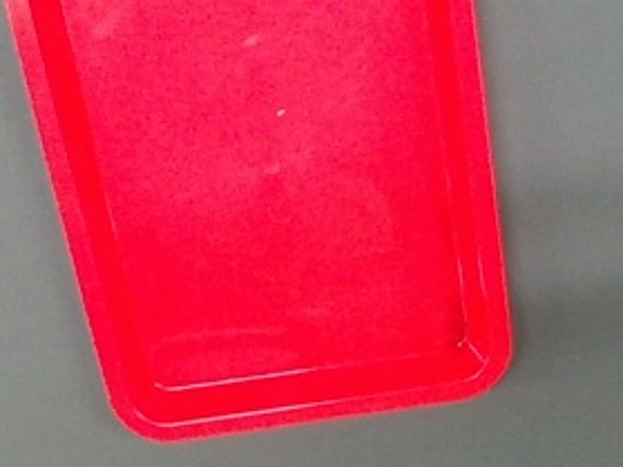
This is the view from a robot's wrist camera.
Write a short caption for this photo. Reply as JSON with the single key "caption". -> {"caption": "A bright red tray with rounded corners on a plain grey surface"}
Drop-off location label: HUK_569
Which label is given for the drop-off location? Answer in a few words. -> HUK_569
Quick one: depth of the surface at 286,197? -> about 0.555 m
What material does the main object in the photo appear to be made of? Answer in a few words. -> Plastic
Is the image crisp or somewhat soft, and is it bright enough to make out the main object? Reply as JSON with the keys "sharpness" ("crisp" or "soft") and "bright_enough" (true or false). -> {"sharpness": "soft", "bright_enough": true}
